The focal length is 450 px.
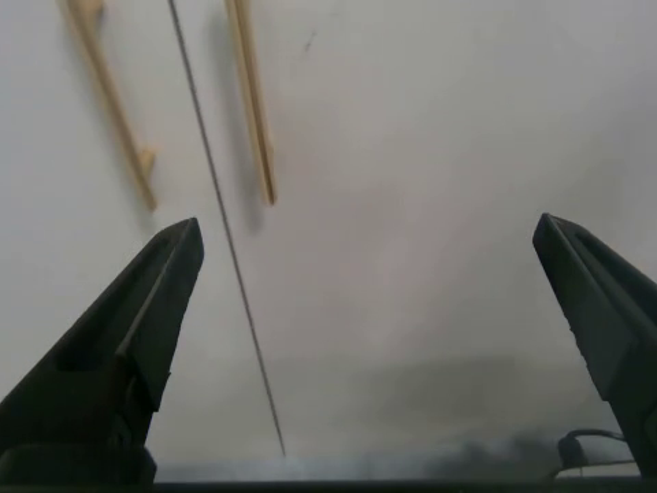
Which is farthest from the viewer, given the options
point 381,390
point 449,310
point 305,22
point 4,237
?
point 381,390

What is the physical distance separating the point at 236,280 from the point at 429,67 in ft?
0.731

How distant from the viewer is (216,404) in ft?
1.667

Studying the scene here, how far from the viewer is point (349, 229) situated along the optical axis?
0.347 meters

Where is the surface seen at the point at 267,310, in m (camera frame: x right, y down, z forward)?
(-0.055, 0.057, 0.405)

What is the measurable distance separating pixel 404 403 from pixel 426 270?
236 millimetres

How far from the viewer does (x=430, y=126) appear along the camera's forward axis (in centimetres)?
29.2

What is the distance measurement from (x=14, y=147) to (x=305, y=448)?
1.660 feet

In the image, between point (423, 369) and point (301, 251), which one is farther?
point (423, 369)

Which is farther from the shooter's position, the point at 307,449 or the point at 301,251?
the point at 307,449

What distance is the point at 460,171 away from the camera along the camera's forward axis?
318 mm

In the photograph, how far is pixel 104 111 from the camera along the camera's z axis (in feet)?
0.874

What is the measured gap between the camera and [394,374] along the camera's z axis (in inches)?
19.58

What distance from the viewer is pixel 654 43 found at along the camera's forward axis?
26.4 cm

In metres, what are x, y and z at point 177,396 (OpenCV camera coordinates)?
(-0.165, 0.164, 0.487)

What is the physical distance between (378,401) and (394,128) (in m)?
0.364

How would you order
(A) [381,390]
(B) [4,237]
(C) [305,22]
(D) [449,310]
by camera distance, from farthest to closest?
(A) [381,390], (D) [449,310], (B) [4,237], (C) [305,22]

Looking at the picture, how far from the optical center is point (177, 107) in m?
0.272

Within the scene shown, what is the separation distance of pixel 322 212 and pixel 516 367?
1.074 feet

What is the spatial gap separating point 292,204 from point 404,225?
0.090m

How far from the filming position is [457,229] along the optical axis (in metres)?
0.356

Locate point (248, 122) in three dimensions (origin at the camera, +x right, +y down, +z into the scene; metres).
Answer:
(-0.046, -0.072, 0.258)

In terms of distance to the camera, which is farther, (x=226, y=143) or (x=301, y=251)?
(x=301, y=251)
